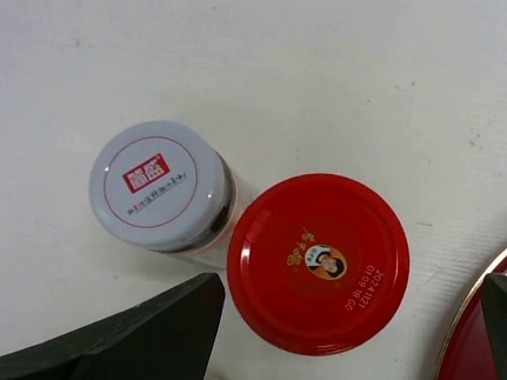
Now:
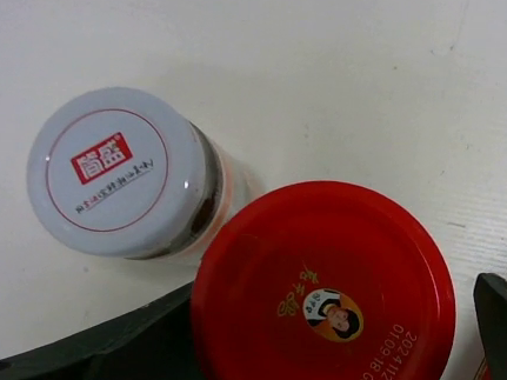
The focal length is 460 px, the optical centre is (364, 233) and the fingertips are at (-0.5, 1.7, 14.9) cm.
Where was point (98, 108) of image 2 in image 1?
[143, 136]
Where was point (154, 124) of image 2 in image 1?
[186, 146]
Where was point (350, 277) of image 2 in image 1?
[337, 236]
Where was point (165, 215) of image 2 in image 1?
[194, 215]
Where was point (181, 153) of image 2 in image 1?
[207, 168]
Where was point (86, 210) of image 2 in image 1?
[135, 212]
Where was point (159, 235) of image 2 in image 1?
[189, 230]
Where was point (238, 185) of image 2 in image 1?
[246, 197]
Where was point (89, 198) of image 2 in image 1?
[138, 203]
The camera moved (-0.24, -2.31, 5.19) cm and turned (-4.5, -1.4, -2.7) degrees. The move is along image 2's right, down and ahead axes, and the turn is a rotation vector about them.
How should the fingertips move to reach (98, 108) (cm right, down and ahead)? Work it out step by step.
In image 1: (143, 136)
Lens distortion: small
Corrected for the turn = (143, 136) rotated by (4.5, 1.4, 2.7) degrees = (158, 89)
Disparity in x = 158 − 98 = 60 px
Pixels from centre = 158 − 364 = -206 px
Depth = (focal length × move right − pixels from centre × move ahead) / disparity = (460 × (-0.24) − (-206) × 5.19) / 60 = (-110.4 − (-1069.14)) / 60 = 958.74 / 60 = 16.0 cm
Right of the camera ≈ -9.4 cm
Down from the camera ≈ -4.4 cm
Offset = (right, down, depth) − fingertips = (-9.4, -4.4, 16.0) − (-0.5, 1.7, 14.9) = (-8.9, -6.1, 1.1) cm
Between the fingers? no
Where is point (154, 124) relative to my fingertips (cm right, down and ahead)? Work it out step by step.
In image 1: (186, 146)
Lens distortion: small
Corrected for the turn = (186, 146) rotated by (4.5, 1.4, 2.7) degrees = (201, 101)
Disparity in x = 201 − 154 = 47 px
Pixels from centre = 201 − 364 = -163 px
Depth = (focal length × move right − pixels from centre × move ahead) / disparity = (460 × (-0.24) − (-163) × 5.19) / 47 = (-110.4 − (-845.97)) / 47 = 735.57 / 47 = 15.7 cm
Right of the camera = (x − centre x) × depth / focal length = (154 − 364) × 15.7 / 460 = -7.2 cm
Down from the camera = (y − centre y) × depth / focal length = (124 − 233) × 15.7 / 460 = -3.7 cm
Offset = (right, down, depth) − fingertips = (-7.2, -3.7, 15.7) − (-0.5, 1.7, 14.9) = (-6.7, -5.4, 0.8) cm
Between the fingers? no
